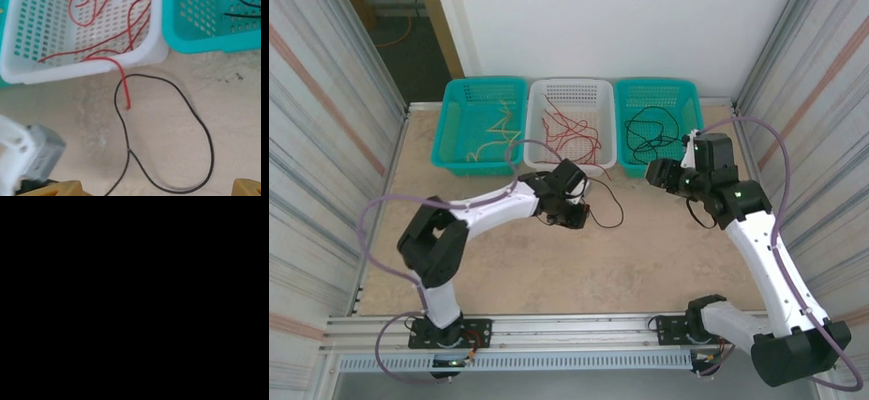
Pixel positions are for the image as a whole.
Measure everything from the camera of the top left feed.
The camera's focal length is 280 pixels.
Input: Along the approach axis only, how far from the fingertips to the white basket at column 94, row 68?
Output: It's 9.0 in.
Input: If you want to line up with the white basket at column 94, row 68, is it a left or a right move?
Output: Confirmed: left.
